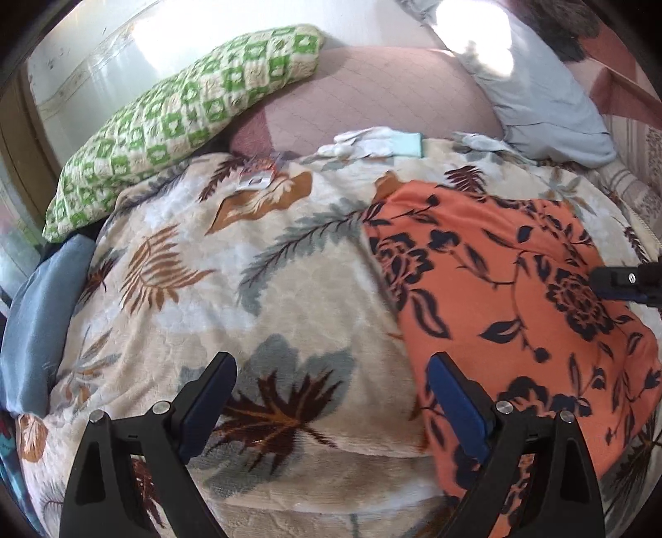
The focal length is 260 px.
### Could you estimate how far the leaf-print blanket at (248, 290) is from the camera? Reply in plain English.
From the lens, the leaf-print blanket at (248, 290) is about 8.8 in away.

### Give me the direct distance from point (401, 476) to the leaf-print blanket at (248, 290). Reply in plain English.
The real-world distance between point (401, 476) and the leaf-print blanket at (248, 290) is approximately 7.6 in.

### Can you tell how much farther the camera is from point (123, 295) than from point (288, 327)? Reply in plain English.
With point (288, 327) set to zero depth, point (123, 295) sits at 1.7 in.

### Out of point (344, 215) and point (394, 152), which is closer in? Reply in plain English.
Between point (344, 215) and point (394, 152), the lens is nearest to point (344, 215).

### What's the depth to point (320, 225)? Reply in plain English.
Relative to the camera, point (320, 225) sits at a depth of 10.4 in.

